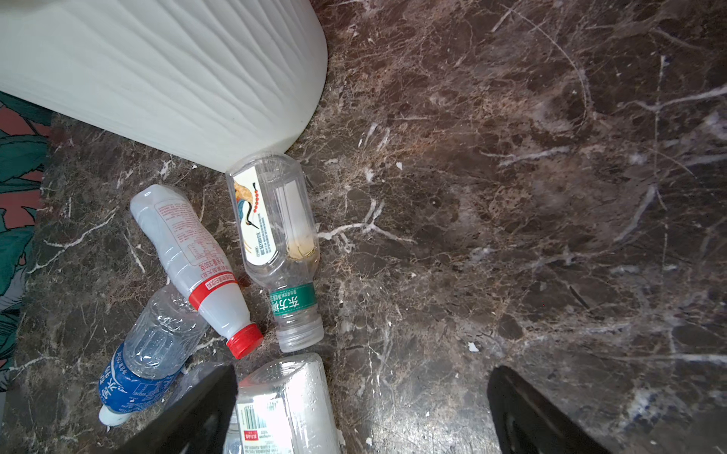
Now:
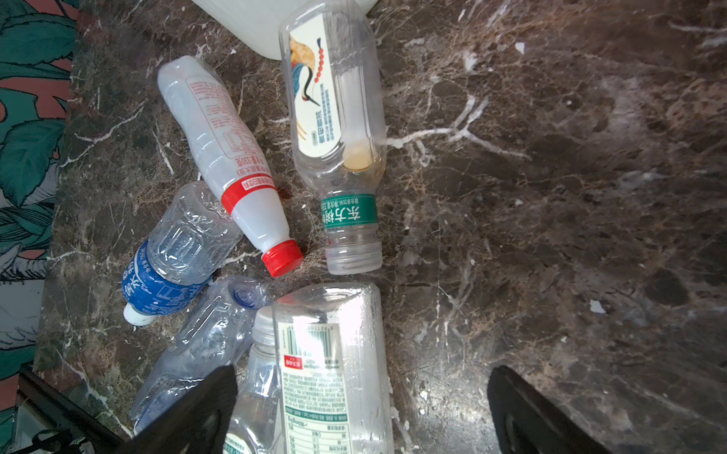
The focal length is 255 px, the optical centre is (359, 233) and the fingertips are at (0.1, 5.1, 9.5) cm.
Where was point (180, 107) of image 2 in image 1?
[150, 227]
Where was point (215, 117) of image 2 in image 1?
[180, 232]
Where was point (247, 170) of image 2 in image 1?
[209, 272]
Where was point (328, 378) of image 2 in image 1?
[278, 443]
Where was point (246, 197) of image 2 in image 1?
[210, 295]
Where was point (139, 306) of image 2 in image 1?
[115, 407]
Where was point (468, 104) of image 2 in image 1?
[372, 205]
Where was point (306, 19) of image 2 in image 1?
[244, 169]
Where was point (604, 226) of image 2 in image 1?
[467, 287]
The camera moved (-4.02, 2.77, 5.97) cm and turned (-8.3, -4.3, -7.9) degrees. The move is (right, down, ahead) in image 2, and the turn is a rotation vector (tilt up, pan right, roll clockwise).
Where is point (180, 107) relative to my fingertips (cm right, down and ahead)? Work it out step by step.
Match in image 1: (150, 227)
Lens distortion: small, but non-square pixels can throw off triangulation
Estimated depth ≈ 22.2 cm
Right of the camera ≈ -15.6 cm
Down from the camera ≈ -10.2 cm
Offset = (right, down, depth) - fingertips = (-15.6, -10.2, 22.2) - (0.1, 5.1, 9.5) = (-15.7, -15.3, 12.7) cm
Between the fingers? no
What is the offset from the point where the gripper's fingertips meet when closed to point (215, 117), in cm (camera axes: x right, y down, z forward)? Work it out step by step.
Match in image 1: (180, 232)
Lens distortion: small, but non-square pixels can throw off triangulation
Estimated depth ≈ 21.7 cm
Right of the camera ≈ -12.3 cm
Down from the camera ≈ -9.2 cm
Offset = (right, down, depth) - fingertips = (-12.3, -9.2, 21.7) - (0.1, 5.1, 9.5) = (-12.4, -14.3, 12.2) cm
Between the fingers? no
